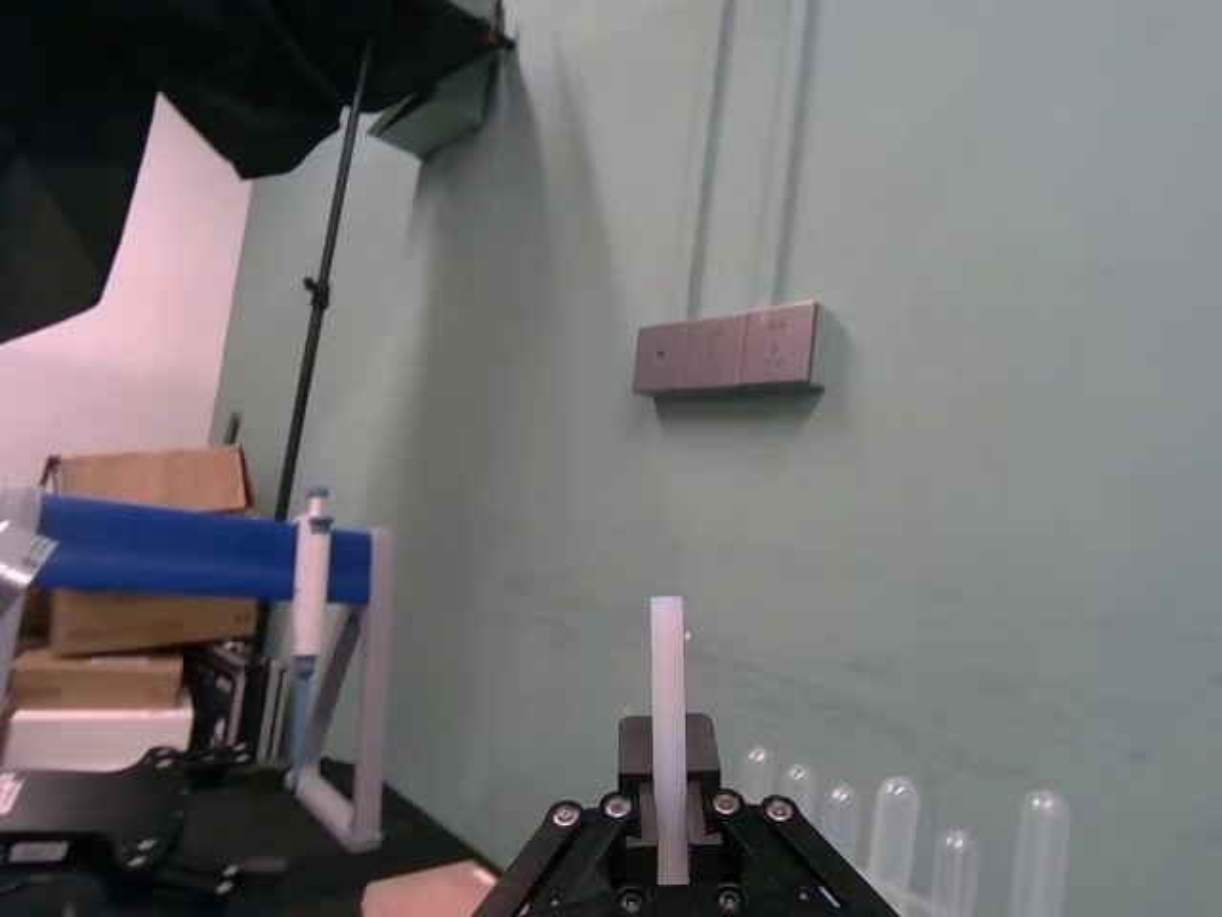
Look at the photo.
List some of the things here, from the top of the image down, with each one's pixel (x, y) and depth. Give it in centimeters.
- black cloth: [264, 83], 117.5 cm
- wall power socket: [783, 348], 80.9 cm
- brown cardboard box: [210, 478], 172.6 cm
- blue and white rack: [50, 541], 34.5 cm
- brown cardboard box: [41, 679], 148.9 cm
- white box: [62, 740], 143.7 cm
- clear test tube: [758, 768], 32.9 cm
- clear test tube: [898, 803], 27.1 cm
- clear test tube: [839, 816], 29.2 cm
- clear test tube: [1041, 854], 24.5 cm
- clear test tube: [957, 856], 25.5 cm
- black cloth: [321, 879], 58.6 cm

